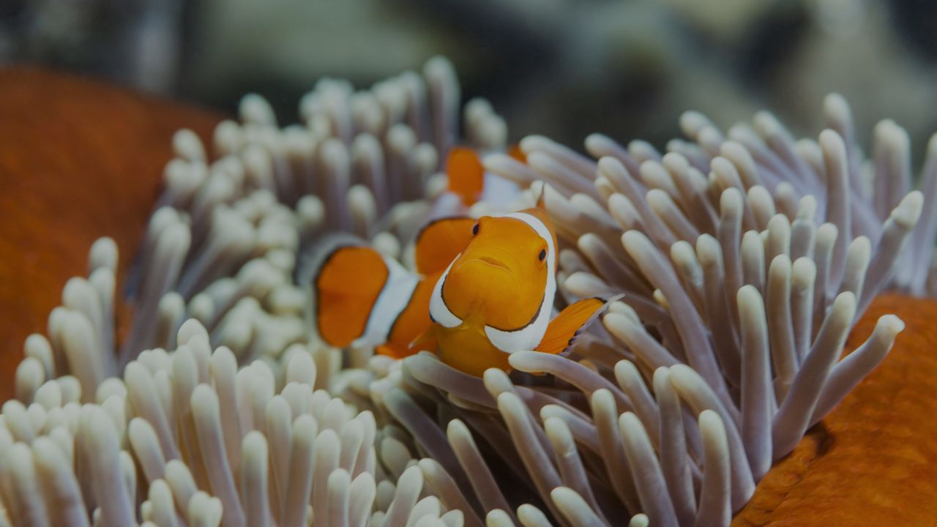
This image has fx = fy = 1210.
When you look at this photo, can you tell me which of the two, the orange clownfish facing camera near (452, 293) or point (4, 223), is positioned farther away from the camera that took it? Answer in a sentence.
Answer:
In this photo, of the orange clownfish facing camera near (452, 293) and point (4, 223), the more distant one is point (4, 223).
Judging from the image, how far is point (102, 453) from the orange clownfish facing camera near (452, 293)? Answer in a sentence.
Answer:
Point (102, 453) and the orange clownfish facing camera near (452, 293) are 7.1 centimetres apart.
how far apart point (4, 223) and point (507, 321)
Answer in a sentence.
Answer:
Between point (4, 223) and point (507, 321), the distance is 15.5 centimetres.
Tell me the distance from the camera to point (103, 436). Answer in a sentence.
Answer:
In camera coordinates, point (103, 436) has a depth of 22.1 centimetres.
Estimate the camera's range to point (102, 453). Answer in a sentence.
Answer:
The photo places point (102, 453) at a depth of 22.2 centimetres.
What's the camera's distance to point (507, 321)? Answer in a sentence.
Answer:
Seen from the camera, point (507, 321) lies at a depth of 23.0 centimetres.
